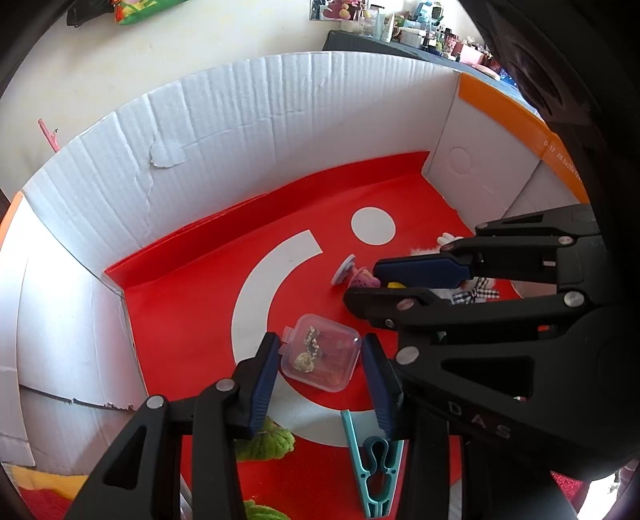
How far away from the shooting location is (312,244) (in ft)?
0.517

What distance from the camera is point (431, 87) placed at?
0.389 feet

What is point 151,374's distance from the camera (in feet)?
0.365

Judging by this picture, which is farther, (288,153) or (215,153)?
(288,153)

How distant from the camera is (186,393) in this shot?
11.0cm

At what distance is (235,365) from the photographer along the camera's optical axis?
0.120 m

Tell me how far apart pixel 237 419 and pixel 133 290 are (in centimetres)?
12.4

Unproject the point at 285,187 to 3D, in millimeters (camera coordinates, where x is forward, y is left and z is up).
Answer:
(144, 22, 56)

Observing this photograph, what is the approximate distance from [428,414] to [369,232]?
0.422ft

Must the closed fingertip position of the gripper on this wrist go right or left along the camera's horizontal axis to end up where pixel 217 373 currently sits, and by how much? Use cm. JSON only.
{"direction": "left", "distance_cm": 5.6}

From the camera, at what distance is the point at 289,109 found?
0.106 meters

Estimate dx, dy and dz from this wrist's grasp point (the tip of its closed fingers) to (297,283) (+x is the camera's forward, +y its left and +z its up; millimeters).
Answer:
(15, 14, 31)

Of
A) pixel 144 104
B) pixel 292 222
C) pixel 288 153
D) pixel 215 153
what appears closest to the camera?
pixel 144 104

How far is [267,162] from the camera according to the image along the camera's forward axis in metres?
0.126

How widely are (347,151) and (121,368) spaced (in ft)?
0.632

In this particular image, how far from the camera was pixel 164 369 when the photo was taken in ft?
0.373

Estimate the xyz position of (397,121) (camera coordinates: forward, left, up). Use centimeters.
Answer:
(13.8, -5.2, 10.8)

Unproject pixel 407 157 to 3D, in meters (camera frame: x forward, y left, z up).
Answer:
(0.171, -0.069, 0.096)

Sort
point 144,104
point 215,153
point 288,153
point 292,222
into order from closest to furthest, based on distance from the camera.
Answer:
1. point 144,104
2. point 215,153
3. point 288,153
4. point 292,222

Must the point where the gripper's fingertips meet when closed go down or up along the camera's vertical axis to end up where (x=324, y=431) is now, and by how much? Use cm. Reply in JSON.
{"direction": "down", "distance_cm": 4.3}

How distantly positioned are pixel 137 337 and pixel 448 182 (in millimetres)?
263

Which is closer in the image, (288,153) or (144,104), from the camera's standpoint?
(144,104)

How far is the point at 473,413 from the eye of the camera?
0.040m

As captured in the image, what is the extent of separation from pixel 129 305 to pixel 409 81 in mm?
234

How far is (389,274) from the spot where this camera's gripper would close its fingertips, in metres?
0.053

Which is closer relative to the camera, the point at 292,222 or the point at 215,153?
the point at 215,153

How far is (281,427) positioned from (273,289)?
0.078m
